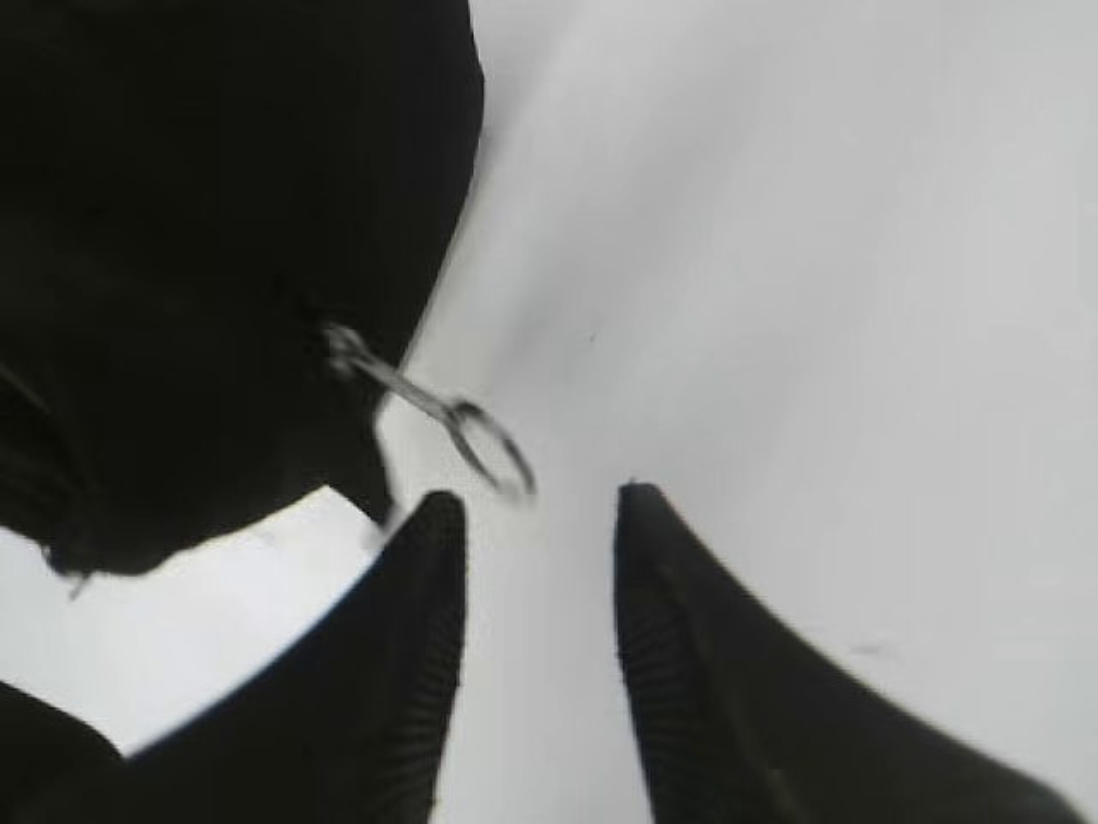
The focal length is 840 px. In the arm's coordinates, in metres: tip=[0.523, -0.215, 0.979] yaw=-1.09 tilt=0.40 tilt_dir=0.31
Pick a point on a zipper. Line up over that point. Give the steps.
Zipper: at (429, 409)
Going straight down, the gripper lands at: (499, 430)
Offset right in the picture ≈ -0.026 m
Offset up in the picture ≈ 0.009 m
Picture right, in the arm's axes = (cos(yaw), sin(yaw)) = (cos(-1.09), sin(-1.09)) = (0.462, -0.887)
Picture up, in the arm's axes = (-sin(yaw), cos(yaw)) = (0.887, 0.462)
Move = offset right × picture right + offset up × picture up = -0.026 × (0.462, -0.887) + 0.009 × (0.887, 0.462) = (-0.004, 0.027) m
Goal = tip + move = (0.523, -0.215) + (-0.004, 0.027) = (0.519, -0.188) m
Distance to move = √((-0.004)² + 0.027²) = 0.027 m
Lined up before the move (within 0.02 m)? 0.027 ≥ 0.02, so no
